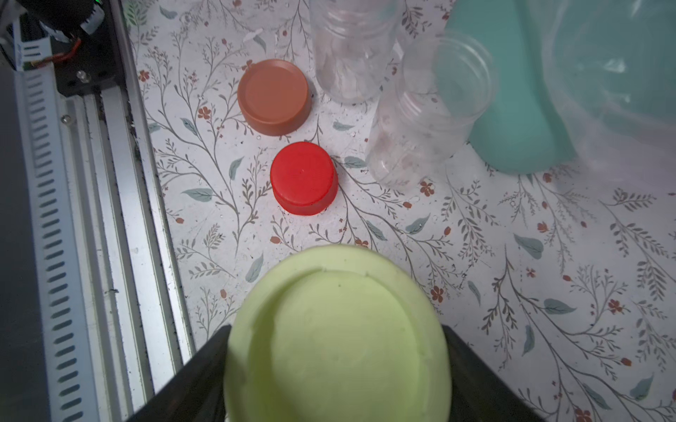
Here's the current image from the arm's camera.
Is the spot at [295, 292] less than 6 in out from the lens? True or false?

True

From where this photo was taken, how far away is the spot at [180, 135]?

Somewhere near 11 in.

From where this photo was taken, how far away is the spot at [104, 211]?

Close to 10 in.

